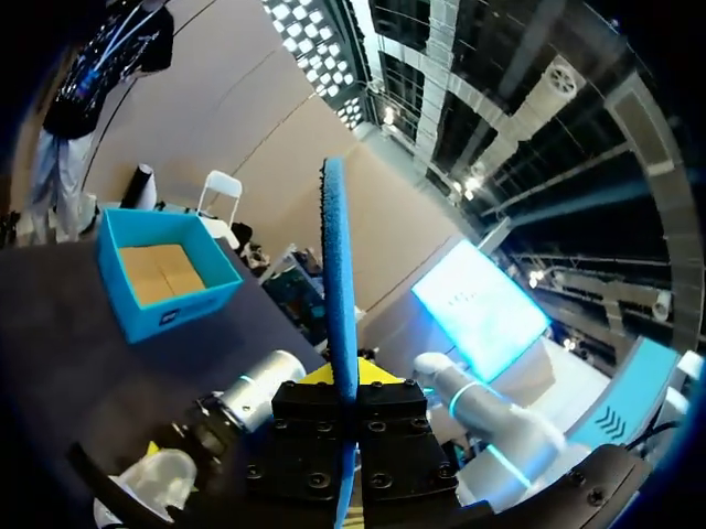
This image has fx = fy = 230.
Prompt: So how far away from us is the point at (544, 257) in this picture?
Response: Looks like 15.4 ft.

Prompt: So how far away from us is the point at (351, 161) in this picture?
Response: Looks like 8.0 ft.

Prompt: So how far away from us is the point at (330, 117) in this picture?
Response: Looks like 6.8 ft.

Prompt: So how far away from us is the point at (300, 241) in this picture?
Response: Looks like 8.2 ft.

Prompt: So how far away from us is the point at (538, 200) in this picture?
Response: Looks like 12.8 ft.

